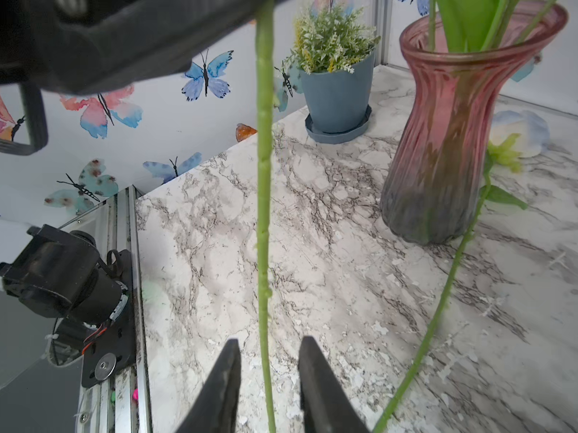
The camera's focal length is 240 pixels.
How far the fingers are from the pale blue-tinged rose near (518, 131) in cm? The distance separating the pale blue-tinged rose near (518, 131) from the fingertips is 43.0 centimetres.
